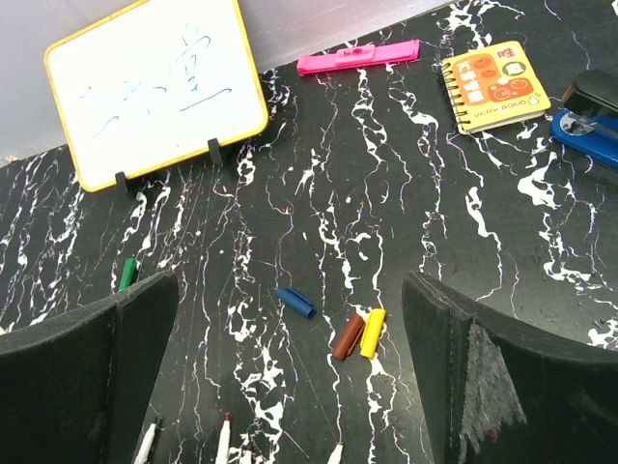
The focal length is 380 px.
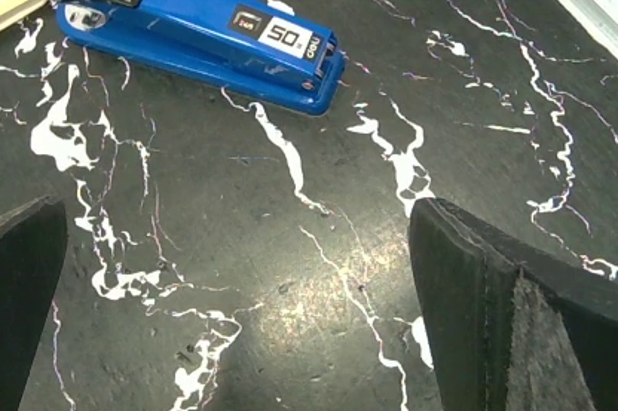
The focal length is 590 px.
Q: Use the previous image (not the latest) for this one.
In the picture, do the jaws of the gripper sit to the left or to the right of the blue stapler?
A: Left
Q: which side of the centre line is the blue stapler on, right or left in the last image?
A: Left
